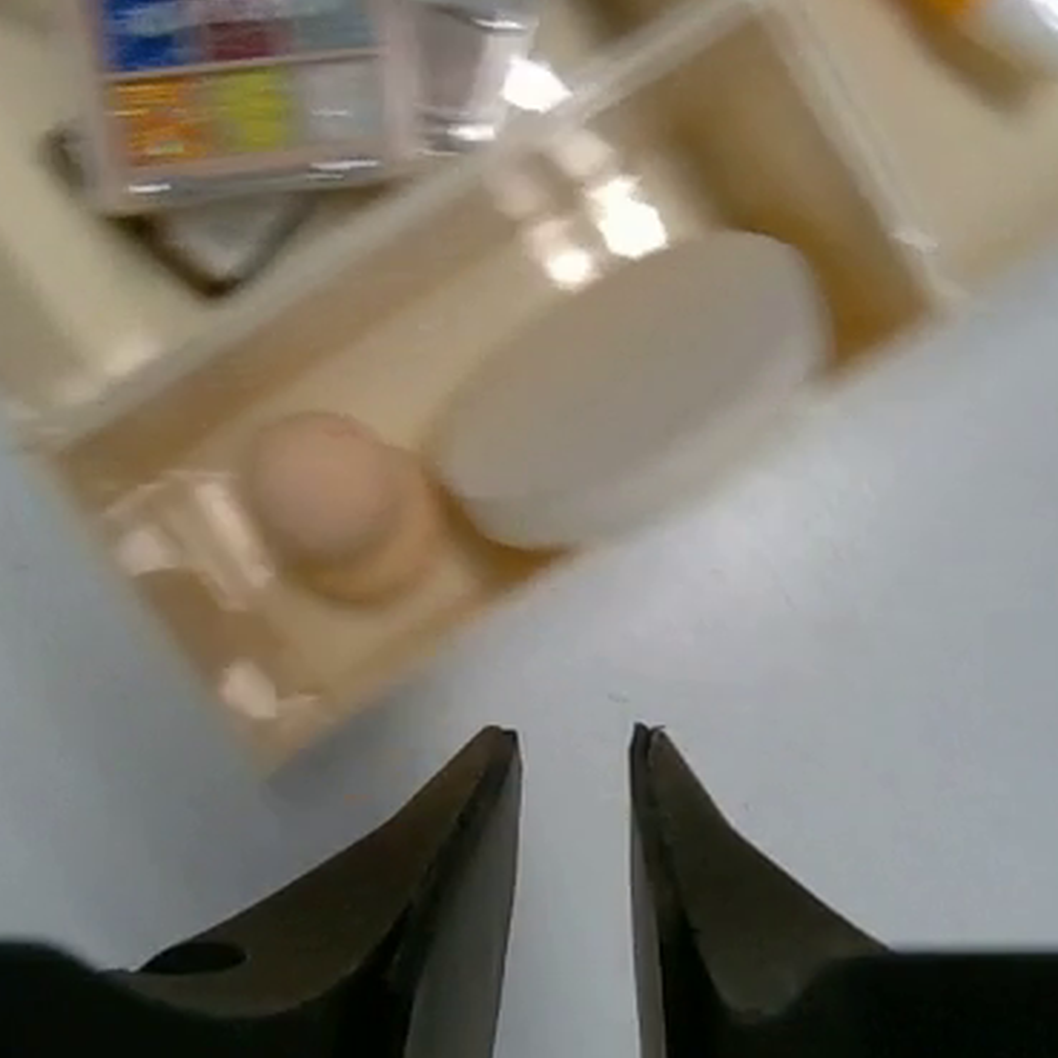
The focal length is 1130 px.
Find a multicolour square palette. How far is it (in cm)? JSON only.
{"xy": [248, 50], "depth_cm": 23.6}
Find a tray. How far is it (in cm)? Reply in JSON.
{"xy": [723, 73], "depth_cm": 23.7}
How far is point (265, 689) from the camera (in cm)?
24.9
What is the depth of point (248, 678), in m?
0.241
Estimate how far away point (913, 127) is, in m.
0.286
